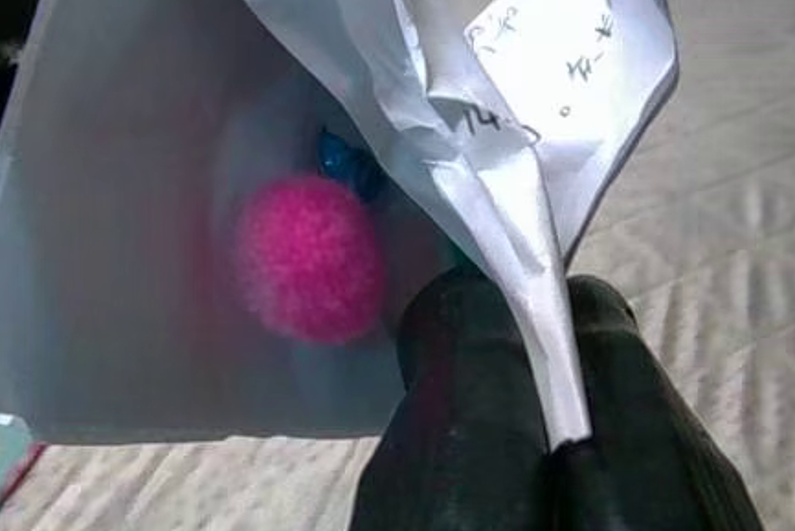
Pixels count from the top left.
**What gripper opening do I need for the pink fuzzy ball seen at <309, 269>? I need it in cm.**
Approximately 1.9 cm

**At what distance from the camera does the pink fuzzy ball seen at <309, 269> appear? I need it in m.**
Approximately 0.096 m

